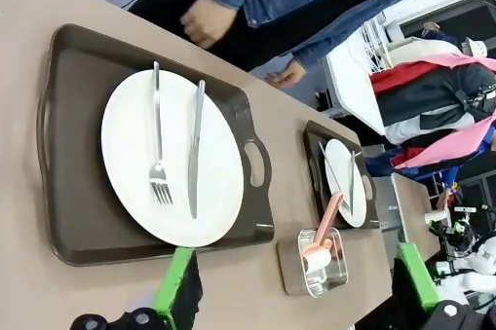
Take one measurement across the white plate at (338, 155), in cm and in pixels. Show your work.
Real size ≈ 25.5 cm
Opposite edges: (334, 139), (356, 227)
Size in pixels = √((356 − 334)² + (227 − 139)²) = 91 px
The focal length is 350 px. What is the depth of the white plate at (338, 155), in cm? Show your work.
Distance from the camera = focal length × real size ÷ size in pixels = 350 × 25.5 ÷ 91 = 98.1 cm
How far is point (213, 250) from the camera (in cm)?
47.8
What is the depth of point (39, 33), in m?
0.34
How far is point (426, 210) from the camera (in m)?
2.64
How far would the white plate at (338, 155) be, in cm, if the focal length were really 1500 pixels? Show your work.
Distance from the camera = focal length × real size ÷ size in pixels = 1500 × 25.5 ÷ 91 = 420.3 cm
